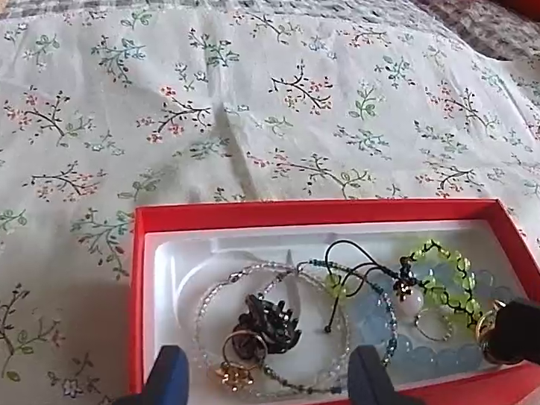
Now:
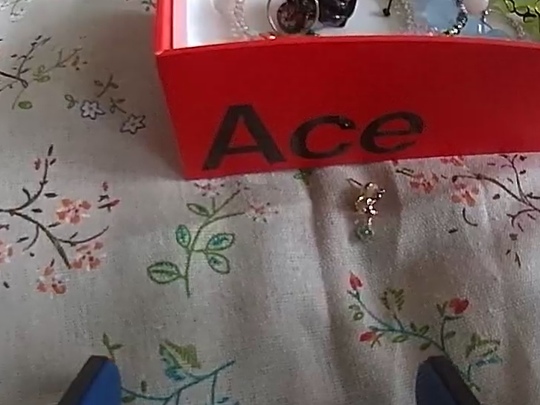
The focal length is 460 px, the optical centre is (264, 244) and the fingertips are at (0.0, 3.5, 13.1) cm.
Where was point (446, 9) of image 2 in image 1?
[381, 327]
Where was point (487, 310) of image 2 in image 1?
out of view
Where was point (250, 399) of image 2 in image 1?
out of view
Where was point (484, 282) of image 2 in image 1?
out of view
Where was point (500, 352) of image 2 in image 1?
out of view
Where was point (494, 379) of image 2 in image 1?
out of view
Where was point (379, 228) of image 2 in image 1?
out of view
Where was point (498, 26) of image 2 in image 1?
[430, 327]
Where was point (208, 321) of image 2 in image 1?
out of view
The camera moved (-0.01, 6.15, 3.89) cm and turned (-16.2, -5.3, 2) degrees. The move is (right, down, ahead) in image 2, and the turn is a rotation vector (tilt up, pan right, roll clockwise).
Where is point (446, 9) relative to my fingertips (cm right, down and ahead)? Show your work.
In image 1: (381, 327)
Lens distortion: too large to triangulate
Estimated depth ~ 13.2 cm
Right of the camera ~ 6.1 cm
Down from the camera ~ -8.0 cm
Offset = (right, down, depth) - fingertips = (6.1, -8.0, 13.2) - (0.0, 3.5, 13.1) = (6.1, -11.5, 0.1) cm
Would the fingertips close on that exact spot? no
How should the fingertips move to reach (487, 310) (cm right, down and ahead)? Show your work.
In image 1: out of view, so can't triangulate
Estimated depth ~ 12.6 cm
Right of the camera ~ 6.7 cm
Down from the camera ~ 2.0 cm
Offset = (right, down, depth) - fingertips = (6.7, 2.0, 12.6) - (0.0, 3.5, 13.1) = (6.7, -1.5, -0.5) cm
Would the fingertips close on that exact spot? no
